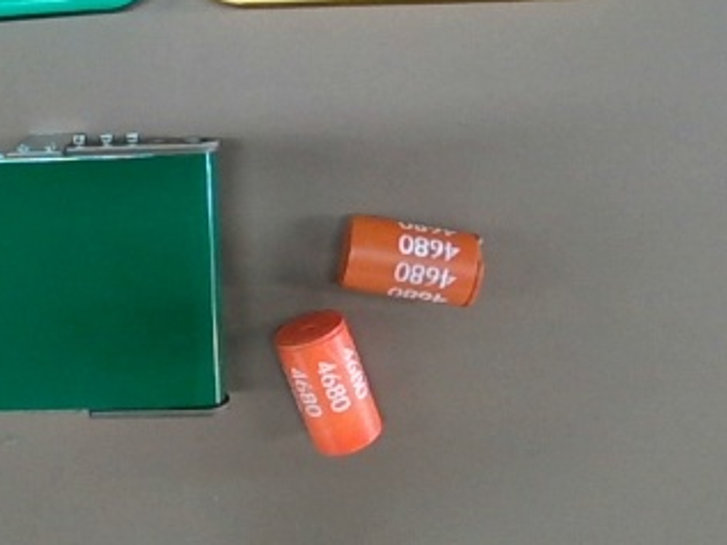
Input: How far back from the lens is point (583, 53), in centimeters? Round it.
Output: 54 centimeters
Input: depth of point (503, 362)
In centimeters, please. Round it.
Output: 60 centimeters
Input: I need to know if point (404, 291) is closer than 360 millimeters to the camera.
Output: no
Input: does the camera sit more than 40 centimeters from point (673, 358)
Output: yes
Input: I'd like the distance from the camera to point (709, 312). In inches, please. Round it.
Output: 24 inches
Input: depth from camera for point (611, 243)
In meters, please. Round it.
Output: 0.58 meters
